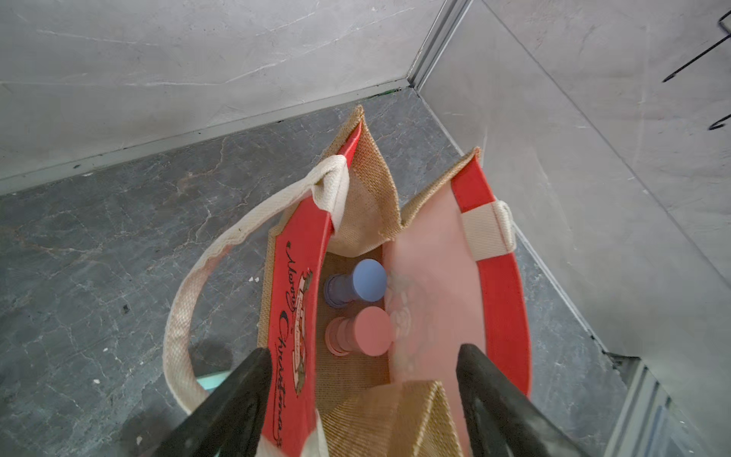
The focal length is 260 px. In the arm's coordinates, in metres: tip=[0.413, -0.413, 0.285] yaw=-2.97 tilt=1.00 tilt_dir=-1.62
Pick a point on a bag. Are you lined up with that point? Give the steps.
Bag: pixel (470, 275)
Where the gripper would land if lowered straight down: (296, 364)
Gap right in the picture ~ 0.110 m
Gap up in the picture ~ 0.059 m
Picture right, in the arm's axes = (cos(yaw), sin(yaw)) = (cos(-2.97), sin(-2.97)) = (-0.985, -0.171)
Picture up, in the arm's axes = (-sin(yaw), cos(yaw)) = (0.171, -0.985)
Move = gap right * picture right + gap up * picture up = 0.110 * (-0.985, -0.171) + 0.059 * (0.171, -0.985) = (-0.098, -0.077) m
New position = tip + move = (0.413, -0.413) + (-0.098, -0.077) = (0.315, -0.490) m
Distance to move = sqrt((-0.098)**2 + (-0.077)**2) = 0.125 m
Lined up (within 0.02 m)? 0.125 >= 0.02, so no
